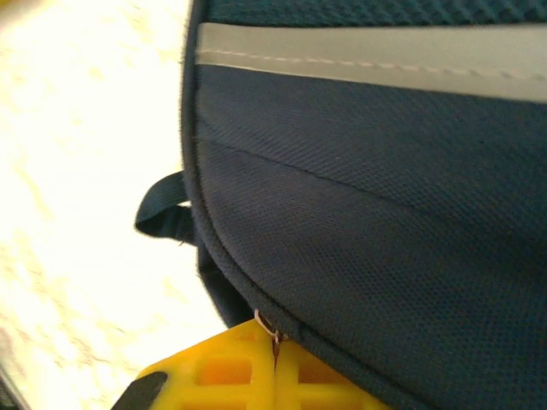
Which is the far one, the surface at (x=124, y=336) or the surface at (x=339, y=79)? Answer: It's the surface at (x=124, y=336).
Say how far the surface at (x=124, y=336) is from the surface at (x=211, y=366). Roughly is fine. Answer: Roughly 0.21 m.
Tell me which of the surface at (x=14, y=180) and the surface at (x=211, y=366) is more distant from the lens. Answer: The surface at (x=14, y=180) is more distant.
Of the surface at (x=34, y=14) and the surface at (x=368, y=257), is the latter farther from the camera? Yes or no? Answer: No.
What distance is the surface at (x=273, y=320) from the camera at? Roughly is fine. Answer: About 0.07 m from the camera.
